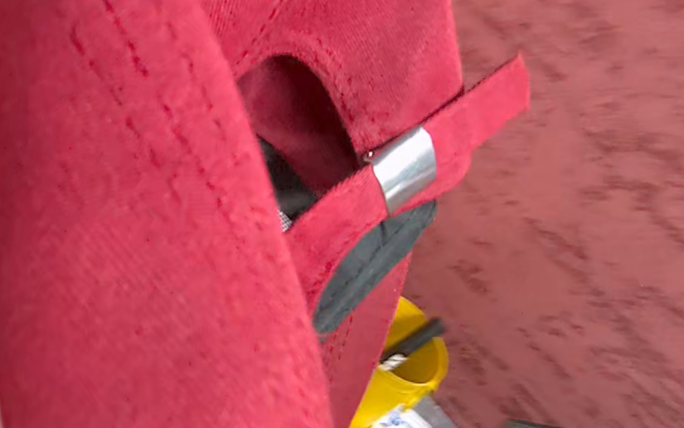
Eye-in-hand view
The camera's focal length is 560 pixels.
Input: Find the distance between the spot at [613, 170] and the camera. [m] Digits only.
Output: 0.594
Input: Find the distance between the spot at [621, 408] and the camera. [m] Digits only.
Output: 0.643
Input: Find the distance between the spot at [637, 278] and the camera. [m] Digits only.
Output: 0.606
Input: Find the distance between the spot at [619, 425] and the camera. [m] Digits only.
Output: 0.649
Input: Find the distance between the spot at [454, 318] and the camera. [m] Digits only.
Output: 0.709
